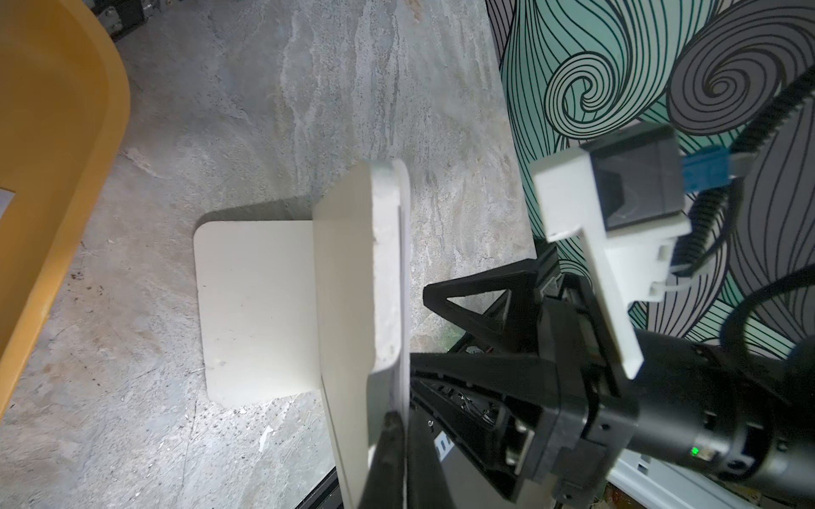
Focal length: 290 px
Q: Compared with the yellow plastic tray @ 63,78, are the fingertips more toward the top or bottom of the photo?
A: bottom
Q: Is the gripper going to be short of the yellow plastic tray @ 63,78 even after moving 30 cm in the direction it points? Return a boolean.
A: false
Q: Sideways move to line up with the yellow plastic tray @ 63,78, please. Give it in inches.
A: left: 8.5 in
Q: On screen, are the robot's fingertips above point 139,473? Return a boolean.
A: true
